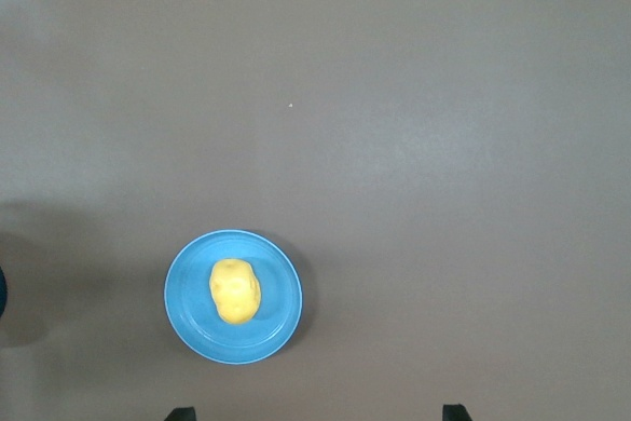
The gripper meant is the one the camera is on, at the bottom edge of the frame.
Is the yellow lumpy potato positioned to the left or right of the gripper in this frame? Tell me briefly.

Hmm, left.

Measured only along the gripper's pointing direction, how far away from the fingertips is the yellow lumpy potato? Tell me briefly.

Approximately 40.5 cm.

